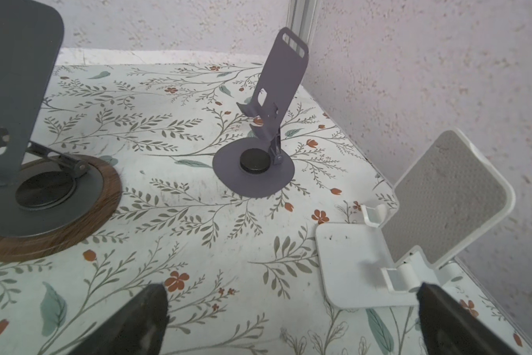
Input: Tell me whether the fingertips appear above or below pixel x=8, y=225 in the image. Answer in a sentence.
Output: In the image, the fingertips are below pixel x=8, y=225.
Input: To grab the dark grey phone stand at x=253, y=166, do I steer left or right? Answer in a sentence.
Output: With respect to the fingers, the dark grey phone stand at x=253, y=166 is located on the left.
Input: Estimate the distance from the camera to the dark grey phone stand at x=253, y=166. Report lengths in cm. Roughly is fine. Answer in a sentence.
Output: The distance between the camera and the dark grey phone stand at x=253, y=166 comes out to 27 cm.
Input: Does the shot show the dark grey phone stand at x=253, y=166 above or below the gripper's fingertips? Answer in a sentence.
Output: In the shot, the dark grey phone stand at x=253, y=166 is above the gripper's fingertips.
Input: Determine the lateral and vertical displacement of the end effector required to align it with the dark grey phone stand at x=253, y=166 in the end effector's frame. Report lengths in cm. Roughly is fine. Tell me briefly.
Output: You'd move 4 cm to the left and 5 cm down.
